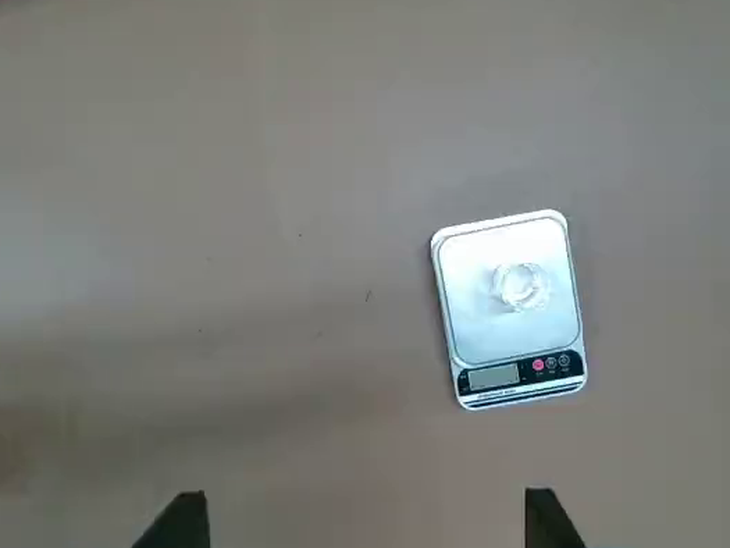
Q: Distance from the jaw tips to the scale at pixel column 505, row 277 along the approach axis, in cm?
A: Approx. 41 cm.
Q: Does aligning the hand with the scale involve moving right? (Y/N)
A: Y.
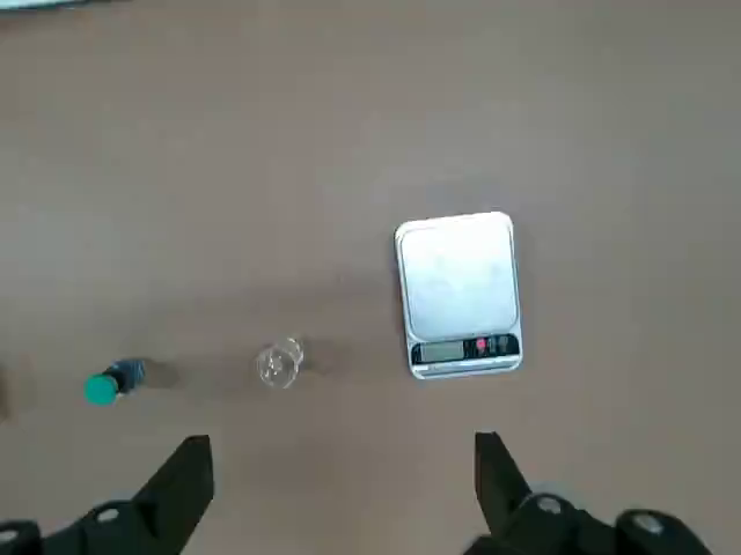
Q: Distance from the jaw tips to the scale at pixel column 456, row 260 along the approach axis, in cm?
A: Approx. 40 cm.
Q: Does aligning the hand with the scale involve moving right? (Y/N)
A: Y.
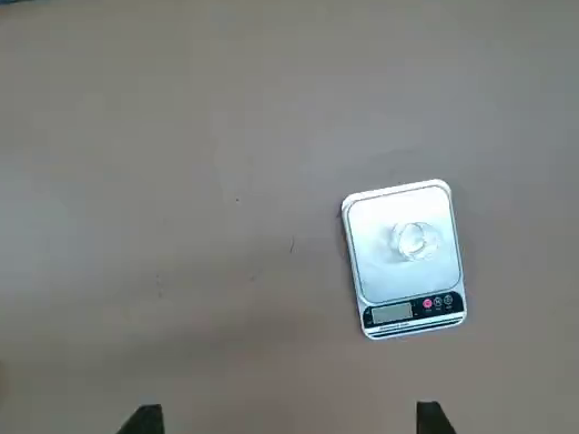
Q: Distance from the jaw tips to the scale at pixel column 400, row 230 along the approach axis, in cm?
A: Approx. 41 cm.
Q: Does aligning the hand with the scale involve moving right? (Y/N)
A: Y.
